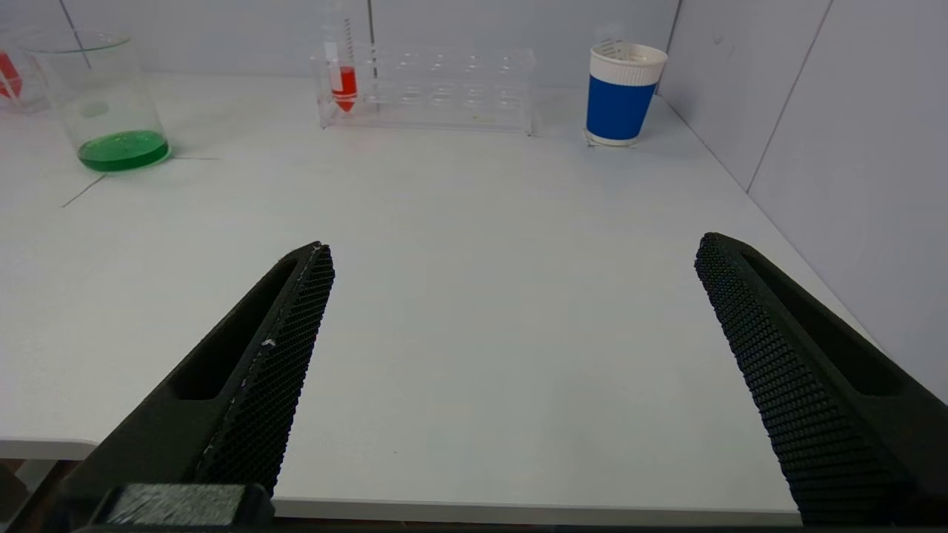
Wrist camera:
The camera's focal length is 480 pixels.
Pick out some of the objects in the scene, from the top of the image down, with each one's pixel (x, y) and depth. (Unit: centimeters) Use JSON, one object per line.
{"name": "blue paper cup", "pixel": [624, 77], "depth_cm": 47.5}
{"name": "clear test tube rack", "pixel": [398, 86], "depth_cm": 55.3}
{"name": "clear beaker", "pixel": [98, 89], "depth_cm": 39.6}

